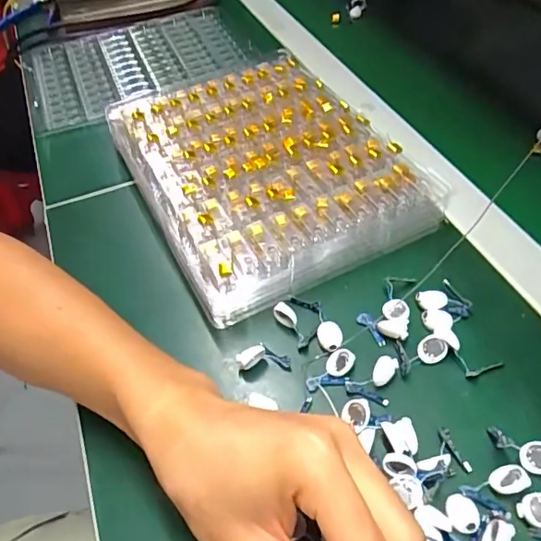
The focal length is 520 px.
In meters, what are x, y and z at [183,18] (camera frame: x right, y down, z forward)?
(-0.114, -0.328, 0.669)

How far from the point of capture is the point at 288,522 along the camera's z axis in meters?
0.22

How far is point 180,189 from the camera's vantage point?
15.65 inches

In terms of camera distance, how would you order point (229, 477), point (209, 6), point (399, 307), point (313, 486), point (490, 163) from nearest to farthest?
point (313, 486) → point (229, 477) → point (399, 307) → point (209, 6) → point (490, 163)

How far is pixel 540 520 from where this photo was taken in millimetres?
262

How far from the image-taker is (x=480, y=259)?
35.1 cm

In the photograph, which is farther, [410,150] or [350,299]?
[410,150]

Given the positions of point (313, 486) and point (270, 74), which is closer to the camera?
point (313, 486)

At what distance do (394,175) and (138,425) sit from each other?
257 millimetres

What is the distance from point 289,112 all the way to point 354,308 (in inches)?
7.52

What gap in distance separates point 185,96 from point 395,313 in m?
0.29

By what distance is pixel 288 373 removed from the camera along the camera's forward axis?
331mm

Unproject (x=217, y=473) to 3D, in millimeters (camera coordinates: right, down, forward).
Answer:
(-23, 89, 232)

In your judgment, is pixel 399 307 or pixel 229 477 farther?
pixel 399 307

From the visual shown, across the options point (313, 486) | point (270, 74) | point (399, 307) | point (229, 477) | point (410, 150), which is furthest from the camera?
point (270, 74)

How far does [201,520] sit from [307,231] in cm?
20.1

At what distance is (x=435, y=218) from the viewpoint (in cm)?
38.4

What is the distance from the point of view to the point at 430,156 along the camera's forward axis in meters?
0.40

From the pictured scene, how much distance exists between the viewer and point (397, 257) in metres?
0.38

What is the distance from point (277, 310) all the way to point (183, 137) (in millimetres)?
196

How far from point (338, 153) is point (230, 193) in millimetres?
93

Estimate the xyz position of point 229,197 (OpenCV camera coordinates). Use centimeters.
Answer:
(-3.1, -5.6, 39.1)

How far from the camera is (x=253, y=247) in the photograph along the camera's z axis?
36.0 cm
